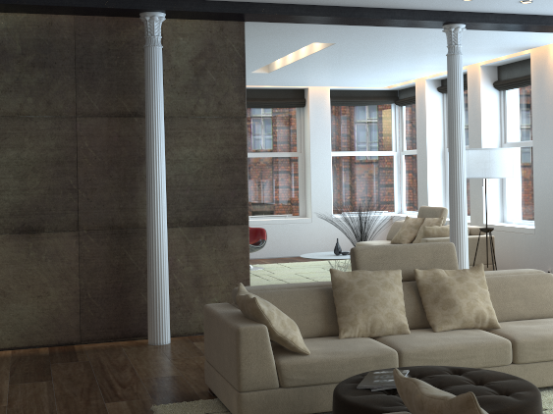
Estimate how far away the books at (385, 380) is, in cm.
453.5
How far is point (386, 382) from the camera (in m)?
4.512
